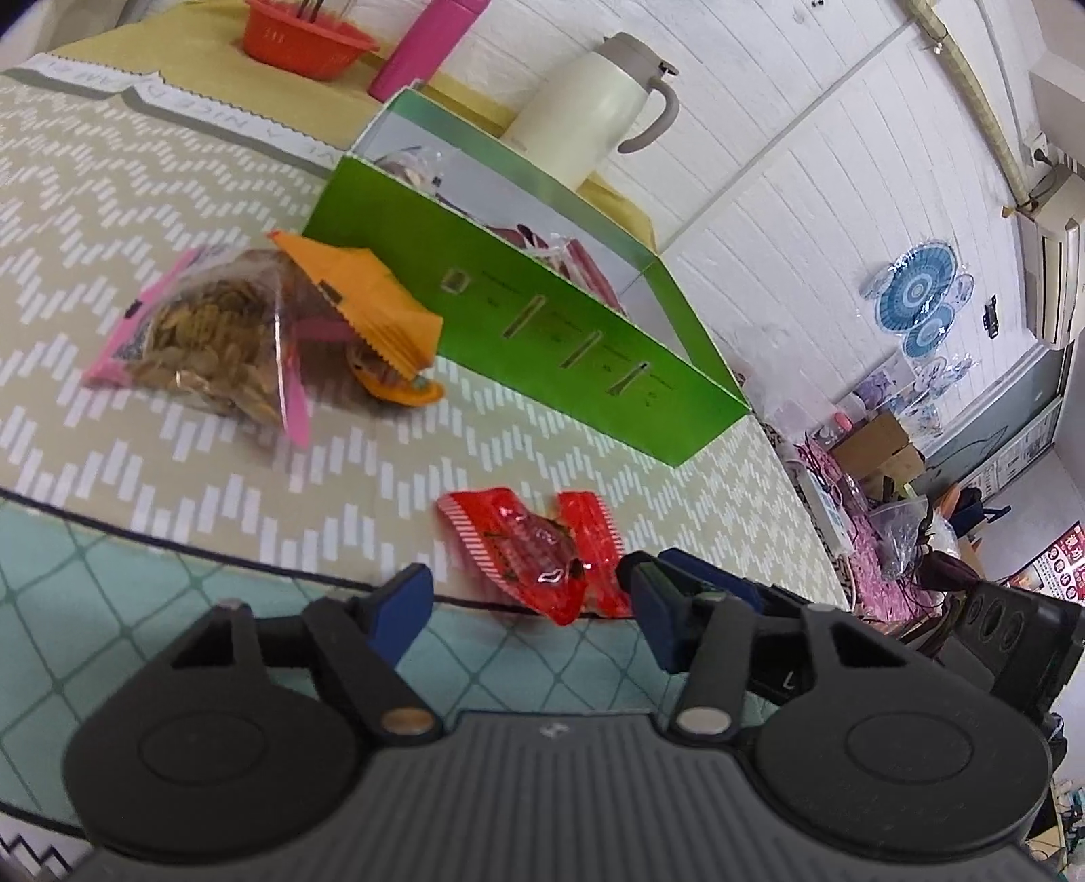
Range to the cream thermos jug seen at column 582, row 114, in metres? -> 0.529
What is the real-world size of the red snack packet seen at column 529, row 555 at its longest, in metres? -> 0.065
